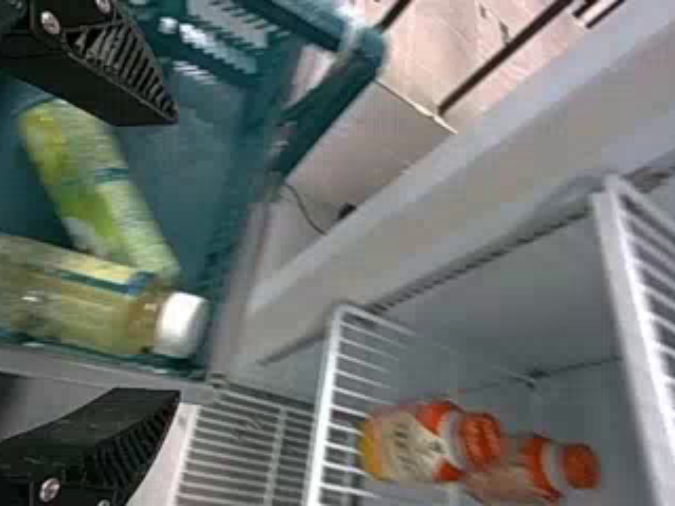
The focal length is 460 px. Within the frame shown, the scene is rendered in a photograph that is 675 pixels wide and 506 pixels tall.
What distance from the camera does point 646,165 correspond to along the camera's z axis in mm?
278

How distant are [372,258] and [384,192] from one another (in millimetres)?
62

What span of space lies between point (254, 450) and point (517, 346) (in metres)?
0.60

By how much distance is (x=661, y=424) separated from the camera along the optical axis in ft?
0.66

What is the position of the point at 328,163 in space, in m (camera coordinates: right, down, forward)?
(-0.028, -0.271, 1.386)

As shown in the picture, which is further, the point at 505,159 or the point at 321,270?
the point at 321,270

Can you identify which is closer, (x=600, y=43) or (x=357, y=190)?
(x=600, y=43)

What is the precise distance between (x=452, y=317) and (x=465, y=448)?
0.542 feet

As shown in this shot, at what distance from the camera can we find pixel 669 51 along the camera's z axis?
216mm

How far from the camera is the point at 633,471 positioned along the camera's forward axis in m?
0.49

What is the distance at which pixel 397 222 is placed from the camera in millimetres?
359

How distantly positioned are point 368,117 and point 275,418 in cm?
79.0

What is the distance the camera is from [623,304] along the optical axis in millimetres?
232

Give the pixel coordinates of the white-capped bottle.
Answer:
(72,300)

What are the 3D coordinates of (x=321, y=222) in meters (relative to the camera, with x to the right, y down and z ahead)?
(-0.050, -0.098, 1.464)

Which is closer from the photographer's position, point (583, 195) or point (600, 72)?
point (600, 72)

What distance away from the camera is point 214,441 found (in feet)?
2.89

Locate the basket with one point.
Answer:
[340, 57]

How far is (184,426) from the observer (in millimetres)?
863
